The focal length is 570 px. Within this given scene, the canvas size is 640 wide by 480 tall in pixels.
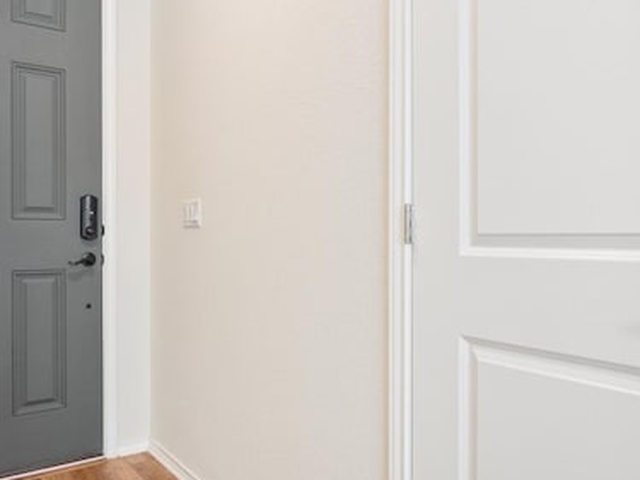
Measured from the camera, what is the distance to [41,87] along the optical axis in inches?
92.9

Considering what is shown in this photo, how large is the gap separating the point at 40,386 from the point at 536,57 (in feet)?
7.49

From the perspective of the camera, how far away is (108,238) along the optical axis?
2.53m

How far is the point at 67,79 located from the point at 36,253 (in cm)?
77

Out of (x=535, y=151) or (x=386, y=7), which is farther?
(x=386, y=7)

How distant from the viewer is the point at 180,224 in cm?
239

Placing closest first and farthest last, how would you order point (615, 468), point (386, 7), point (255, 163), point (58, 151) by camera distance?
point (615, 468), point (386, 7), point (255, 163), point (58, 151)

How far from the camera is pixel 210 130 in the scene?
2.16 metres

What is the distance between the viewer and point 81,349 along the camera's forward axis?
247 centimetres

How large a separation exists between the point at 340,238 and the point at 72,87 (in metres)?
1.61

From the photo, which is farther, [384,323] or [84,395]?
[84,395]

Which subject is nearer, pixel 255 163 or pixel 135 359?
pixel 255 163

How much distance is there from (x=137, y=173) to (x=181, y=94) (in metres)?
0.48

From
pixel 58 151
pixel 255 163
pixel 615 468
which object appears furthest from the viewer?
pixel 58 151

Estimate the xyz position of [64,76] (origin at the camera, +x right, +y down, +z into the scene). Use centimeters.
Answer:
(-112, -72, 242)

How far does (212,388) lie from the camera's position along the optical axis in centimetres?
216

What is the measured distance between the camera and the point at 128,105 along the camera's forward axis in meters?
2.60

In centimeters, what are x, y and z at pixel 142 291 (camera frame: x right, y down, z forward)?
(-85, 24, 265)

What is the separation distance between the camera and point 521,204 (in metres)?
1.10

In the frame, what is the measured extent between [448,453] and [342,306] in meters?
0.45

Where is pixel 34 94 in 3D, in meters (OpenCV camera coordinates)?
(-1.22, -0.62, 2.34)

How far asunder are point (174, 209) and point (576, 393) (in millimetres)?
1820

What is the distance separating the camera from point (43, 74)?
236cm
